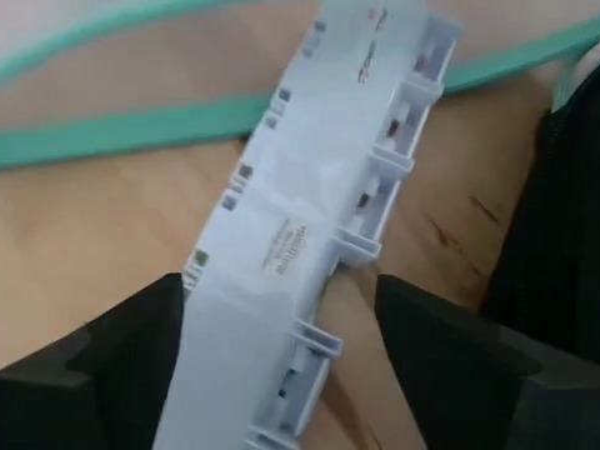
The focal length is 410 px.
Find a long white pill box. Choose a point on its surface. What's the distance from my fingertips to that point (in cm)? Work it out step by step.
Where the fingertips would meet: at (285, 296), depth ≈ 10.9 cm
Long white pill box: at (310, 213), depth ≈ 12.8 cm
Forward = object depth - fingertip depth = 12.8 - 10.9 = 1.9 cm
Right of the fingertips ≈ 1.0 cm
Down from the fingertips ≈ -2.3 cm
Distance = √(forward² + right² + down²) = √(1.9² + 1.0² + (-2.3)²) = 3.1 cm
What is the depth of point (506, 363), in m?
0.062
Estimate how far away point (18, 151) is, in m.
0.156
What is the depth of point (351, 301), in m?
0.151
